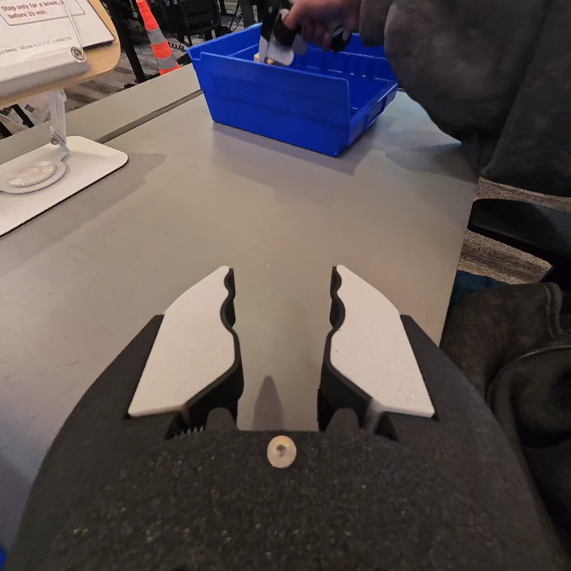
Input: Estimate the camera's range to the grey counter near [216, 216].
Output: Around 30.8 centimetres.
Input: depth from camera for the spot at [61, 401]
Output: Around 18.8 centimetres.
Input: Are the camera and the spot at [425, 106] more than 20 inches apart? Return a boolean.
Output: False
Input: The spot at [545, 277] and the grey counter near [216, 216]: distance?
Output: Around 47.8 centimetres.
